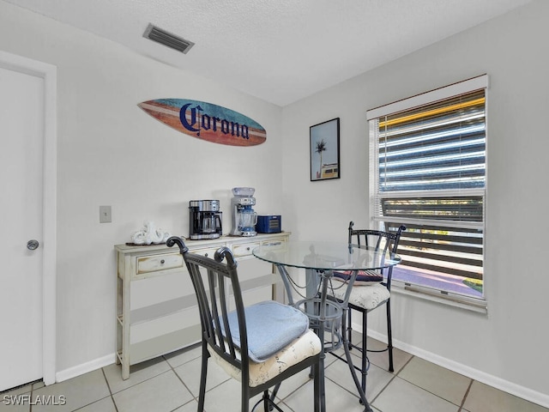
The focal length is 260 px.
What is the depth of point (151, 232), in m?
2.111
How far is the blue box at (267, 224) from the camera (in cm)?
295.1
